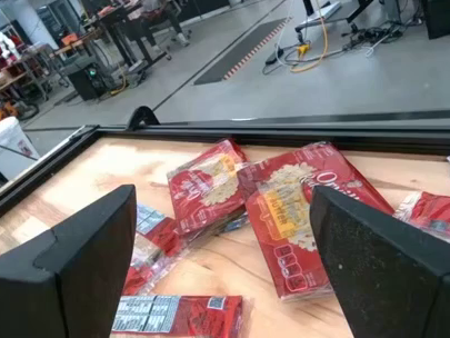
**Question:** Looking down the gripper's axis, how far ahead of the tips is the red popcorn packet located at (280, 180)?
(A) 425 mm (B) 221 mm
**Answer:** (B) 221 mm

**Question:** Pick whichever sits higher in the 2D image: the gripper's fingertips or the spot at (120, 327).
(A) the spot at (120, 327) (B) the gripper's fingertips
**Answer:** (B) the gripper's fingertips

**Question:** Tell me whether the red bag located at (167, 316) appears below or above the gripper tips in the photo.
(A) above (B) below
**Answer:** (B) below

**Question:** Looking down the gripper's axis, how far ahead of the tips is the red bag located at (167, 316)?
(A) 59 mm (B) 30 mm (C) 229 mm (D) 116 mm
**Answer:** (D) 116 mm

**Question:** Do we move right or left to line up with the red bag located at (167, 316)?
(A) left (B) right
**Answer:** (A) left

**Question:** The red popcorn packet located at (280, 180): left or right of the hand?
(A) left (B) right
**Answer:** (B) right

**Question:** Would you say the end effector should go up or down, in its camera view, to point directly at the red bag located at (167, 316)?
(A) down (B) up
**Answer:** (A) down

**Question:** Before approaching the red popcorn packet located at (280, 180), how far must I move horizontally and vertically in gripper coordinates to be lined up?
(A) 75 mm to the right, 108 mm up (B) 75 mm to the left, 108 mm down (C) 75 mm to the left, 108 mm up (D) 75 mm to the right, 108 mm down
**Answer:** (D) 75 mm to the right, 108 mm down

